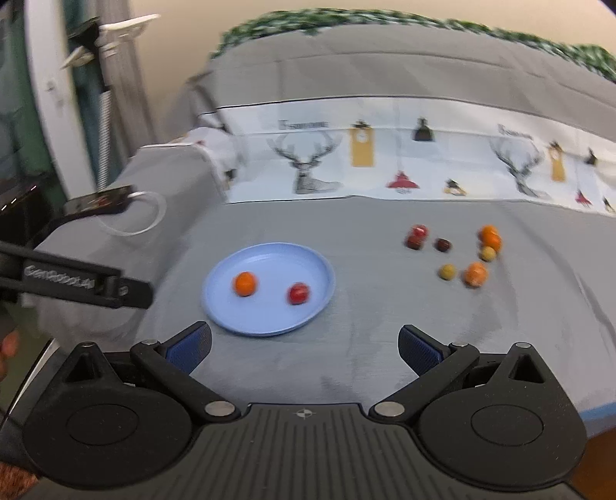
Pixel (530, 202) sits 57.6 cm from the camera.
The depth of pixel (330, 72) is 66.0 cm.
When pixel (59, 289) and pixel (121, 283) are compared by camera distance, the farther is pixel (121, 283).
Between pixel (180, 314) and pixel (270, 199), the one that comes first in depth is pixel (180, 314).
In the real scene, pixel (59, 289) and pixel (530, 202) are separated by 86.9 cm, point to point.
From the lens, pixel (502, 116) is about 59.3 cm away.
